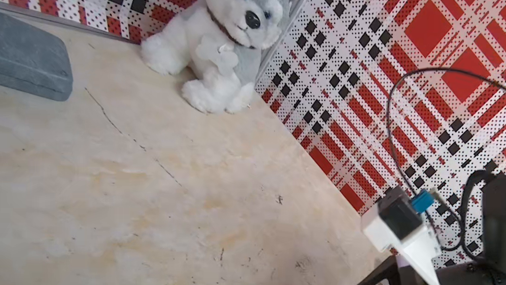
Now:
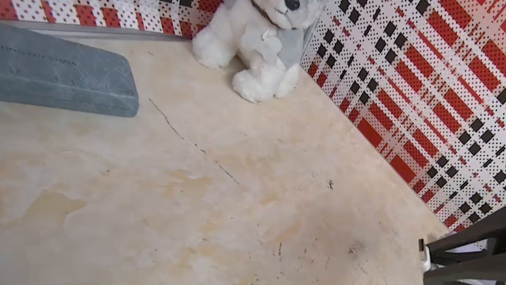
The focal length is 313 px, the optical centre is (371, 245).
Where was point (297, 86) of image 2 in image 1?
[251, 106]
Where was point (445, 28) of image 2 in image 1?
[394, 73]
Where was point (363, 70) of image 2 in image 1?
[317, 102]
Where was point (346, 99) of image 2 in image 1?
[299, 127]
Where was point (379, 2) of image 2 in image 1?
[334, 43]
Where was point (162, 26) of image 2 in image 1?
[108, 25]
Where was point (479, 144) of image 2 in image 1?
[423, 178]
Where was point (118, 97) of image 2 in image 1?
[47, 76]
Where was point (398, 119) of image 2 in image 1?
[349, 150]
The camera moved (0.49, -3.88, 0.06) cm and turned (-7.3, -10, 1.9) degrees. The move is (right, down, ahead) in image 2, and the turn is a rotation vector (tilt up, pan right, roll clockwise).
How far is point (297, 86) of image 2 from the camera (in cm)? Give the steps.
In image 1: (251, 106)
Lens distortion: small, but non-square pixels can throw off triangulation
Estimated depth ≈ 62.1 cm
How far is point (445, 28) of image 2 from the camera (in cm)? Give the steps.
In image 1: (394, 73)
Lens distortion: small, but non-square pixels can throw off triangulation
Estimated depth ≈ 60.5 cm
